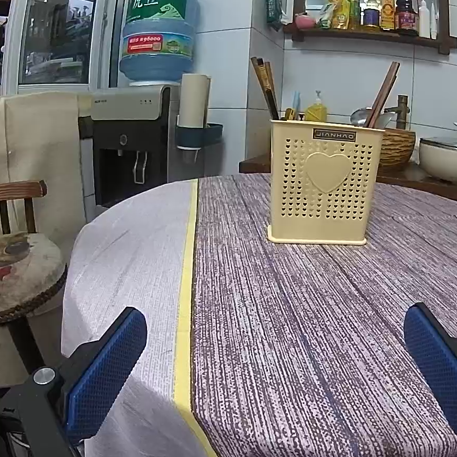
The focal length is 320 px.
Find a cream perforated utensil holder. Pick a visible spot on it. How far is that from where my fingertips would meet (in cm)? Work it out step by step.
Where the fingertips would meet: pixel (274, 300), depth ≈ 13.1 cm
Cream perforated utensil holder: pixel (325, 166), depth ≈ 38.4 cm
Ahead = object depth - fingertip depth = 38.4 - 13.1 = 25.3 cm
Right of the fingertips ≈ 6.1 cm
Down from the fingertips ≈ -9.6 cm
Distance = √(ahead² + right² + down²) = √(25.3² + 6.1² + (-9.6)²) = 27.7 cm
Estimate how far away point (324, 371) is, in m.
0.201
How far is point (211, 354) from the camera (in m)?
0.211
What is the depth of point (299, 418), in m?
0.161
